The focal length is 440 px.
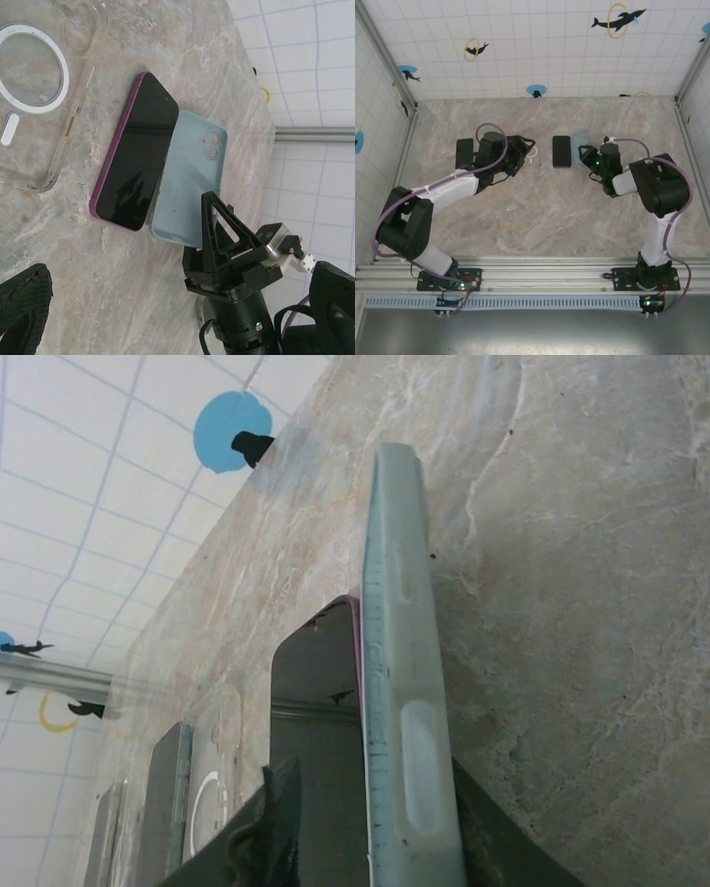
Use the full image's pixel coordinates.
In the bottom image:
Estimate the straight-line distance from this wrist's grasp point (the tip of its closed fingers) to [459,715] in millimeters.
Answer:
49

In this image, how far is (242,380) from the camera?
0.34 metres

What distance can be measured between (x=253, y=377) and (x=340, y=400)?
11.0cm

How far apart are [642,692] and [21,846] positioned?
804 millimetres

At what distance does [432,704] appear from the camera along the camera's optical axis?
8.0 centimetres

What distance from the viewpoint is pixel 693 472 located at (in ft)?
0.33

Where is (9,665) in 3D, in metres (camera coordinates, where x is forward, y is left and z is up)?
(0.672, 0.548, -0.069)

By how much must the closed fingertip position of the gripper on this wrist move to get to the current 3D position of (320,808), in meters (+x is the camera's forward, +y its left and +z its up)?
(0.065, 0.016, -0.035)

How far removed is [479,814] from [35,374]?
0.44m

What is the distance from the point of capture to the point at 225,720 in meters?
0.28

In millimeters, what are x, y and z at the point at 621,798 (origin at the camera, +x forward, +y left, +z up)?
(93, -57, -38)

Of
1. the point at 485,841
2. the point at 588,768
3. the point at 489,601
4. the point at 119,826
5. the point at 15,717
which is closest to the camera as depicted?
the point at 485,841

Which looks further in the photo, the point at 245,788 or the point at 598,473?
the point at 245,788

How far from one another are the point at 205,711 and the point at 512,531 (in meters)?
0.25

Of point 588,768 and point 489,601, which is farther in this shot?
point 489,601

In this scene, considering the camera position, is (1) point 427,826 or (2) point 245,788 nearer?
(1) point 427,826

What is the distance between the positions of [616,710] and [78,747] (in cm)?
81.9

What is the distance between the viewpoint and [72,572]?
52.6cm

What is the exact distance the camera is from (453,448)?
17.4cm

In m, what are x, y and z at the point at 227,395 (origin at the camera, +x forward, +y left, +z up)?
(0.355, 0.108, 0.186)

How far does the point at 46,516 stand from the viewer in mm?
449

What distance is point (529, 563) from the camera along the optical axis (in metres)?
0.13

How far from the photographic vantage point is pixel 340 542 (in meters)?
0.22

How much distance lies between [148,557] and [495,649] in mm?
490

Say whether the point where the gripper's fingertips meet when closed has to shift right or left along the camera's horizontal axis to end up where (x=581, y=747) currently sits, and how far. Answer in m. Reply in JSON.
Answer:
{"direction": "right", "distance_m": 0.051}

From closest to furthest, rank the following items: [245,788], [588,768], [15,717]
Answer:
[588,768], [245,788], [15,717]

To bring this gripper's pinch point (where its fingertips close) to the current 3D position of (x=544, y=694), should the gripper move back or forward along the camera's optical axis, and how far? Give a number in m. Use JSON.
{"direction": "forward", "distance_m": 0.019}
